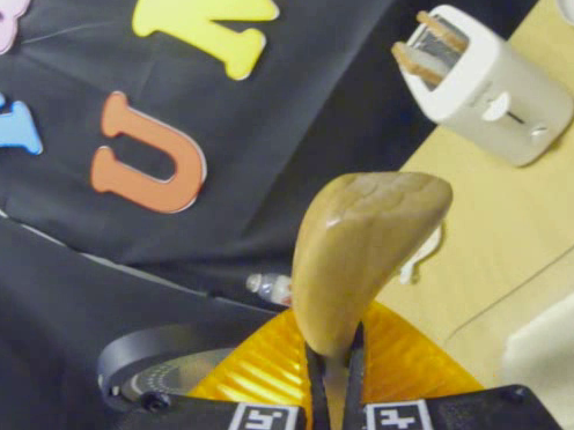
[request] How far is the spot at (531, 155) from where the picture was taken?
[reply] 0.388m
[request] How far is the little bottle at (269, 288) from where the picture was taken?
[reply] 0.717m
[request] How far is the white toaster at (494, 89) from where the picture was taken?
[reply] 0.325m
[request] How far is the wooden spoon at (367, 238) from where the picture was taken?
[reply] 0.088m
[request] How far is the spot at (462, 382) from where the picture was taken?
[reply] 0.086m
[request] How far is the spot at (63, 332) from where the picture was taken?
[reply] 0.953m
